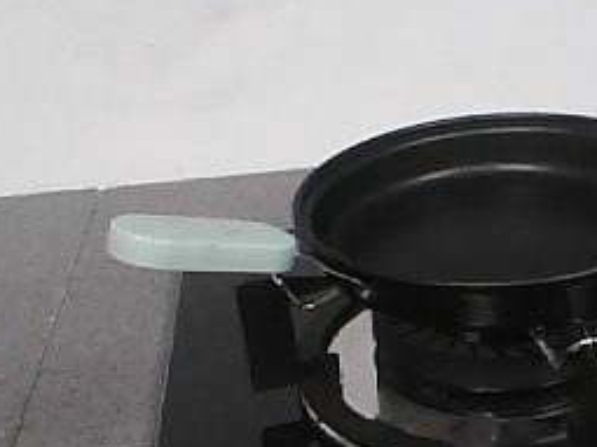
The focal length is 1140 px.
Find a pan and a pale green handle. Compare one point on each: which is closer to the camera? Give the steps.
Pan: at (513, 223), depth ≈ 50.6 cm
Pale green handle: at (169, 242), depth ≈ 36.9 cm
Compare the depths: 36.9 < 50.6
Closer: pale green handle
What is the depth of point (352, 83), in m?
0.719
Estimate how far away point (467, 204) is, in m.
0.522
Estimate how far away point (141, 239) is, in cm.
36.6
